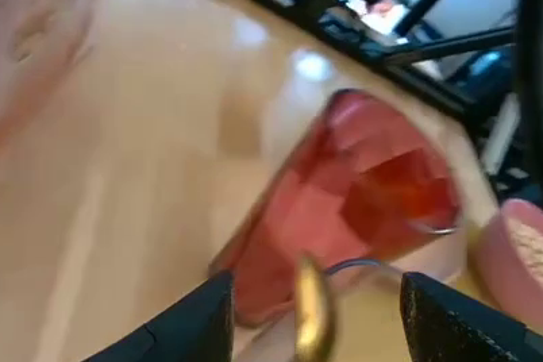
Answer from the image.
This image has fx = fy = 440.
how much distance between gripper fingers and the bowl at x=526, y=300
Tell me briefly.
Something like 44.5 centimetres.
